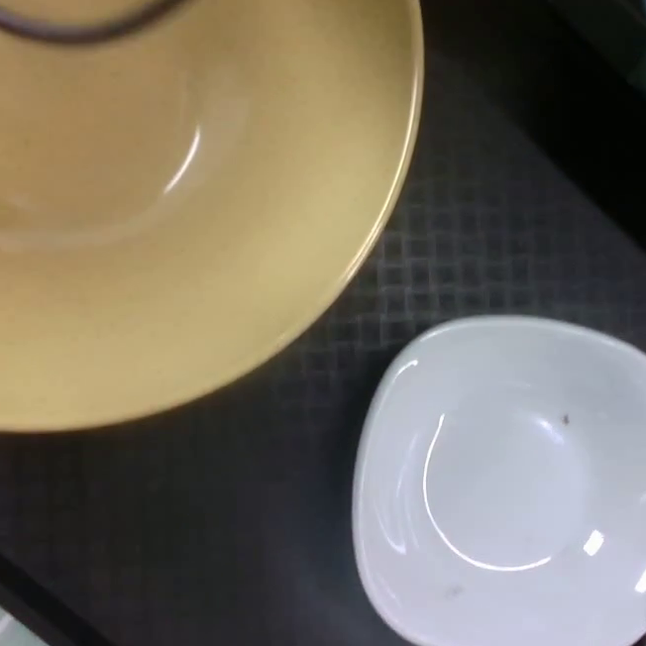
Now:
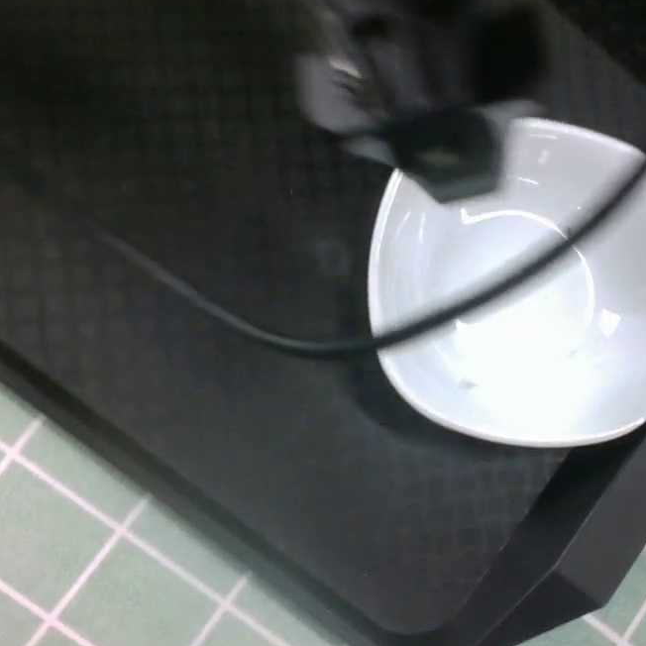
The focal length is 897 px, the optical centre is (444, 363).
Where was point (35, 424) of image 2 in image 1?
[6, 618]
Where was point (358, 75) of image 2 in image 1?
moved
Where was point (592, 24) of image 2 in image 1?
[606, 200]
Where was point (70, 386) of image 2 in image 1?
[43, 581]
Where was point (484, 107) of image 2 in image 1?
moved
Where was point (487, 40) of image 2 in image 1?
moved
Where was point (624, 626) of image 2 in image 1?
out of view
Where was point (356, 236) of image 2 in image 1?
[346, 424]
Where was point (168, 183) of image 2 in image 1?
hidden
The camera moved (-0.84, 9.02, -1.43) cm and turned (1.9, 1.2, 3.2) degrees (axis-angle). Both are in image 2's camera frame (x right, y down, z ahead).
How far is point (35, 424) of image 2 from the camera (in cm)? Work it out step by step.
Same point in image 1: (6, 618)
Lens distortion: small
With the camera's turn undone = (6, 618) rotated by (-1.9, -1.2, -3.2) degrees = (-6, 679)
Disparity in y = 679 - 424 = 255 px
Pixels from centre = 679 - 363 = 316 px
Depth = (focal length · move down - pixels from centre · move ahead) / disparity = (897 · 9.02 - 316 · (-1.43)) / 255 = (8090.94 - (-451.88)) / 255 = 8542.82 / 255 = 33.5 cm
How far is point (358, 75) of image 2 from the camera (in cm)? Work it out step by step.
Same point in image 1: it moved, so can't triangulate
Depth ≈ 19.8 cm
